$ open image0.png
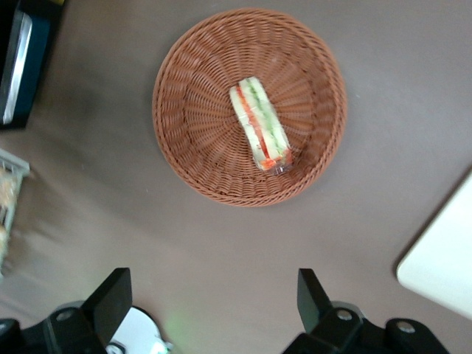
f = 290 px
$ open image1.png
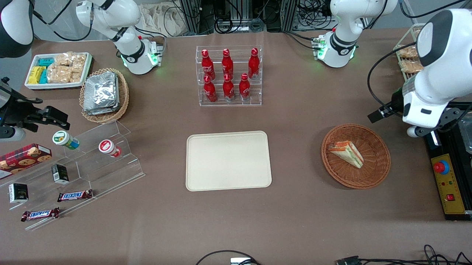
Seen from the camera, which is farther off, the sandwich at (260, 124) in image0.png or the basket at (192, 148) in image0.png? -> the basket
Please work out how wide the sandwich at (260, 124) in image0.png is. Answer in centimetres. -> 4.8 cm
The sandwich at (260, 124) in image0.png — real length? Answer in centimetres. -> 16.2 cm
